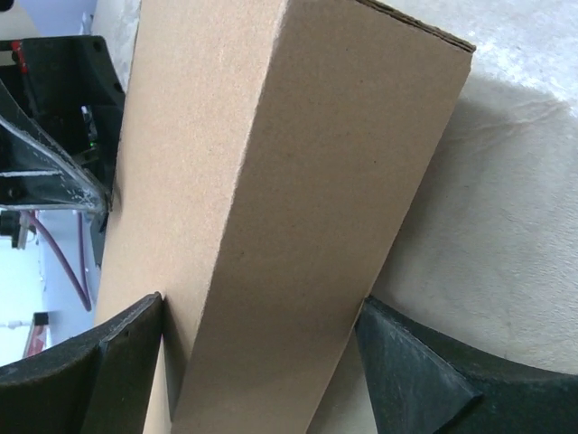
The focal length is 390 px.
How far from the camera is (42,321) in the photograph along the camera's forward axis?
0.77 metres

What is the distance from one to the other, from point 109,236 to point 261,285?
0.600 ft

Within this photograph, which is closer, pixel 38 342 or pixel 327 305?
pixel 327 305

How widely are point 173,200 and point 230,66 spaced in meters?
0.06

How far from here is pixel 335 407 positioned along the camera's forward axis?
0.595 ft

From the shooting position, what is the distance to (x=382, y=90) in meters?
0.10

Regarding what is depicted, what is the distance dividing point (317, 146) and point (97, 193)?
173mm

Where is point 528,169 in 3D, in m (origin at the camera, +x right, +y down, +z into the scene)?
(0.074, -0.015, 0.125)

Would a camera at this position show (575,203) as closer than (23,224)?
Yes

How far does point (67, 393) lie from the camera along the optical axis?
72mm

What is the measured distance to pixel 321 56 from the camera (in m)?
0.09

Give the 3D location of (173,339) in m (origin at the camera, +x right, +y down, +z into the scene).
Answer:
(-0.038, 0.040, 0.127)

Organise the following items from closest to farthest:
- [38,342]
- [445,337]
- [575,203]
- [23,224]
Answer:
[445,337] → [575,203] → [38,342] → [23,224]

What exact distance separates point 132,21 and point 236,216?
453mm

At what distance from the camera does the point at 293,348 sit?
0.12 m

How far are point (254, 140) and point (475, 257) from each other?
8.9cm

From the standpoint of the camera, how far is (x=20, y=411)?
0.06 m

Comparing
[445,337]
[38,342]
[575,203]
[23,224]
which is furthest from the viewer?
[23,224]

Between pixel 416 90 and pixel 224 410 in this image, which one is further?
pixel 224 410

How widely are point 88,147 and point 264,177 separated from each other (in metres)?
0.27

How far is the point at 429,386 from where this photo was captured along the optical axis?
81 millimetres

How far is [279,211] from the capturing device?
0.344 feet

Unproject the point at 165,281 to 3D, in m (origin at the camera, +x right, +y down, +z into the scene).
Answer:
(-0.046, 0.024, 0.142)
